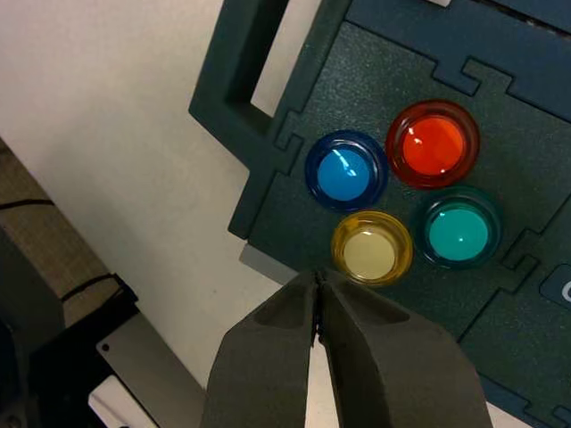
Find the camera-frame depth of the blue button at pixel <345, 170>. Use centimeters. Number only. 14.4
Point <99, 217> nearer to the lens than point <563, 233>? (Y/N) N
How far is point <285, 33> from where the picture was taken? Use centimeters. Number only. 22.8
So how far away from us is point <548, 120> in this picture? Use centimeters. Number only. 12.7
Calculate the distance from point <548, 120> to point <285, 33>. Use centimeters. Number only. 15.5
